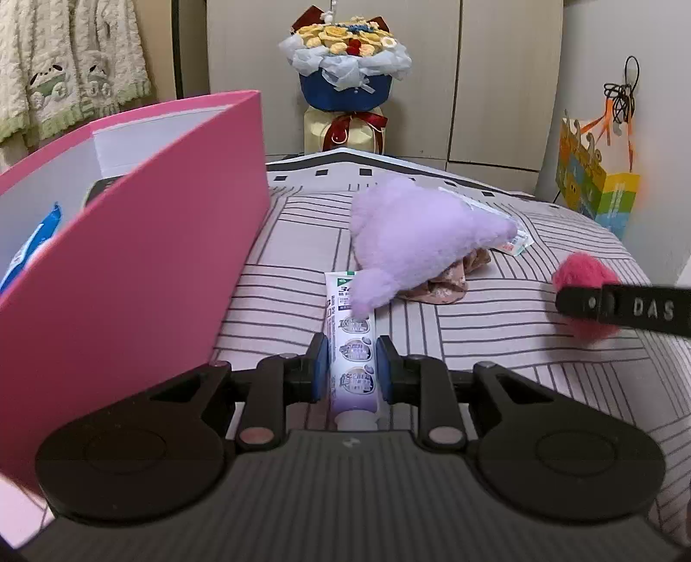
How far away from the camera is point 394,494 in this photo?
4.4cm

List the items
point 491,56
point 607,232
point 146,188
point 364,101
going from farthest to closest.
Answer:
point 491,56 → point 364,101 → point 607,232 → point 146,188

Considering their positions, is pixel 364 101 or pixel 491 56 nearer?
pixel 364 101

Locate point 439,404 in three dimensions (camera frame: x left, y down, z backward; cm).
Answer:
(-2.2, 3.4, -7.3)

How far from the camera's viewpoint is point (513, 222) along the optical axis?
0.18 meters

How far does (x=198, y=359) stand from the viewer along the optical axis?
14.7 cm

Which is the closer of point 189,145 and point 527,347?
point 189,145

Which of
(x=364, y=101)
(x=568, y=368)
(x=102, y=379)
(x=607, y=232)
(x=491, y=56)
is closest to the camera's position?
(x=102, y=379)

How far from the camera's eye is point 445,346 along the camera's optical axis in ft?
0.59

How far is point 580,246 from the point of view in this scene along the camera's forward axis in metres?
0.28

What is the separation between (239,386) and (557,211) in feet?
1.40

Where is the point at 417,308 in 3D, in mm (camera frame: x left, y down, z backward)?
(-44, 27, -202)

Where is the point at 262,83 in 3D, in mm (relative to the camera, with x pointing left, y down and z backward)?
(240, -512, -773)

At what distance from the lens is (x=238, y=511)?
3.9 centimetres

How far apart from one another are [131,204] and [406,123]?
885mm

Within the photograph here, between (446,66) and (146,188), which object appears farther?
(446,66)

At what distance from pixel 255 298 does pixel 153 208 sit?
0.357 ft

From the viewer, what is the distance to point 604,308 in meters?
0.11

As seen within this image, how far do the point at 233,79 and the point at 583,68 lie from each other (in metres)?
1.02

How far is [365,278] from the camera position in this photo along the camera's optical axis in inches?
7.06

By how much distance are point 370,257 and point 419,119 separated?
2.599 ft

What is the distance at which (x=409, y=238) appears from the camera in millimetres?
178

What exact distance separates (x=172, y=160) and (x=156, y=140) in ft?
0.64
